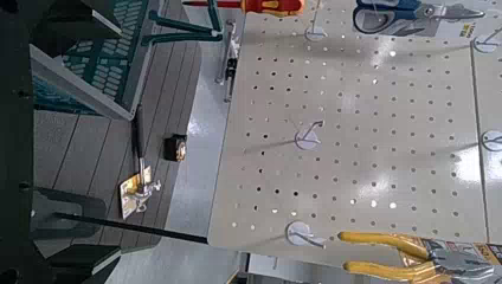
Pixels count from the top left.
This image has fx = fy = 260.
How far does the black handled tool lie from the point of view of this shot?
The camera sees the black handled tool at a depth of 63.6 centimetres.

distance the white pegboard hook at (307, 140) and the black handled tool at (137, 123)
The estimated distance from the black handled tool at (137, 123) to the white pegboard hook at (307, 140) is 43.7 centimetres.

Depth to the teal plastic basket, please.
As far as I can tell, the teal plastic basket is 38.0 centimetres from the camera.

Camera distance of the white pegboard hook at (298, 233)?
The camera is separated from the white pegboard hook at (298, 233) by 37.5 centimetres.

